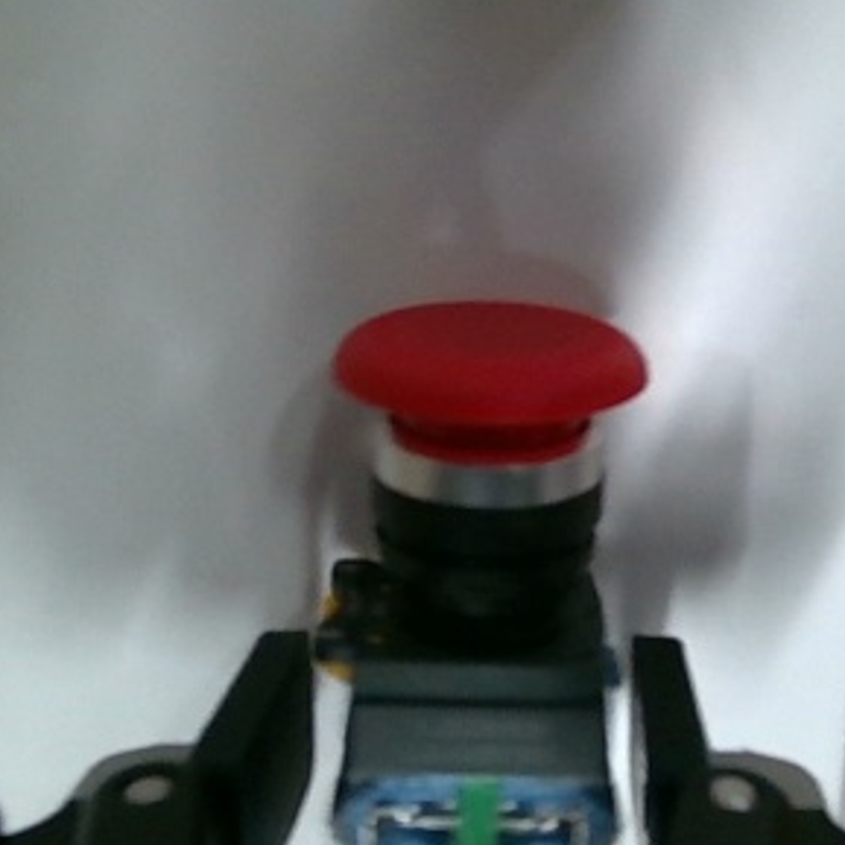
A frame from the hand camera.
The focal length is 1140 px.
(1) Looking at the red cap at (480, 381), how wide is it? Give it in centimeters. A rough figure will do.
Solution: The red cap at (480, 381) is roughly 4cm across.
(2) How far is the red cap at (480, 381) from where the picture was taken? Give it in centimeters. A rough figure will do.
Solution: The z-distance from the camera to the red cap at (480, 381) is 13cm.
